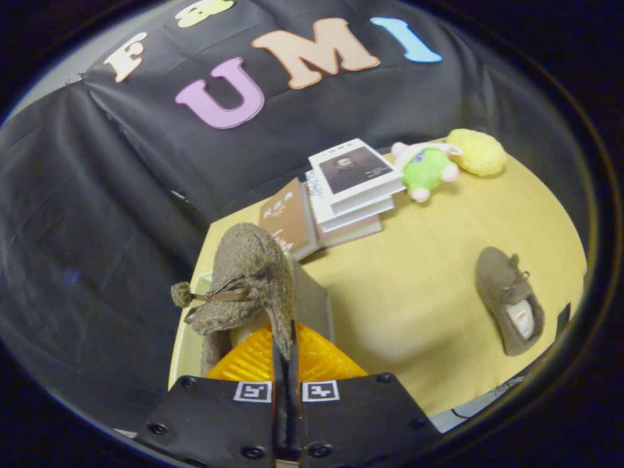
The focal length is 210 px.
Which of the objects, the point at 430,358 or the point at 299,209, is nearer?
the point at 430,358

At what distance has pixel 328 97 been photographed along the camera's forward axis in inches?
23.07

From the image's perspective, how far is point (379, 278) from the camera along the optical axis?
0.388 m

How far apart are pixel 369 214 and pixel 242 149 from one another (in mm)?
581

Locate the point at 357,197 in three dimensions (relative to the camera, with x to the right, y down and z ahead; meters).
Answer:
(0.090, -0.083, 0.409)

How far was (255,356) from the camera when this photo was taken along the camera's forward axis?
94 millimetres

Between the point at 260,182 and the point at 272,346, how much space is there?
81.9 centimetres

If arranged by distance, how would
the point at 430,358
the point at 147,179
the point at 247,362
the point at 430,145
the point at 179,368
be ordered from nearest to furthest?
the point at 247,362, the point at 179,368, the point at 430,358, the point at 430,145, the point at 147,179

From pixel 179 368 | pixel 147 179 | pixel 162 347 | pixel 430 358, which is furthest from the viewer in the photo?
pixel 147 179

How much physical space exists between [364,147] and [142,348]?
102.0 centimetres

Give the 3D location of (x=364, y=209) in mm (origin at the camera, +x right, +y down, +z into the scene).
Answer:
(109, -58, 429)

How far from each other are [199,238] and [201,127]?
56.6 cm

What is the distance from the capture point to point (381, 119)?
2.105 feet

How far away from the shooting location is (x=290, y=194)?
558 millimetres

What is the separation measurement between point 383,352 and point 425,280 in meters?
0.165

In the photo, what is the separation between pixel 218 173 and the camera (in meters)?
0.787

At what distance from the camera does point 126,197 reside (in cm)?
59.4

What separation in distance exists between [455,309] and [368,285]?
18.0cm

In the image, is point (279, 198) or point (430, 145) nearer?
point (430, 145)

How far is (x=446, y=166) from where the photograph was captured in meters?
0.382

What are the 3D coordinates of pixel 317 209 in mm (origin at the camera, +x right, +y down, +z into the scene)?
(13, -63, 475)

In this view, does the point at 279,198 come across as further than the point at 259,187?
No

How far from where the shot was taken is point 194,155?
2.338 ft
